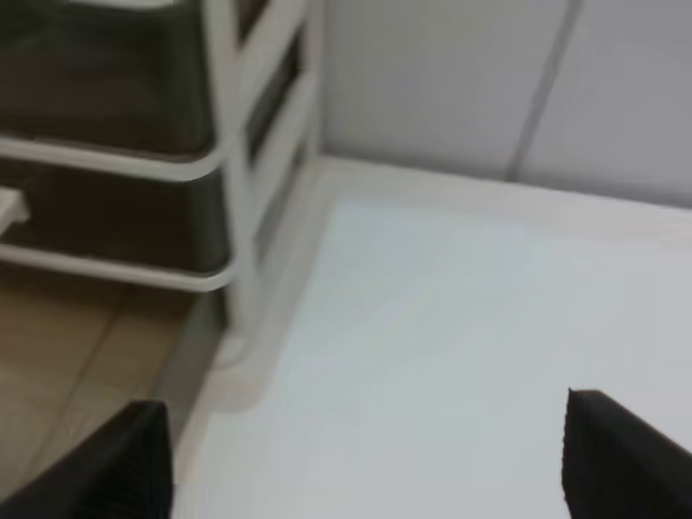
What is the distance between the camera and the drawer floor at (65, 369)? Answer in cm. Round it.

About 40 centimeters

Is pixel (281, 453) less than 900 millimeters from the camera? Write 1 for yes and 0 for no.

1

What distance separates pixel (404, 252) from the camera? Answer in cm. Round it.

About 50 centimeters

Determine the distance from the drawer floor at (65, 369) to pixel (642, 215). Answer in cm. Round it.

About 44 centimeters

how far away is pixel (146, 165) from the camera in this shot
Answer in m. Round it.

About 0.30 meters

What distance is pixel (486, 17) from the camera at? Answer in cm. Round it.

About 47 centimeters

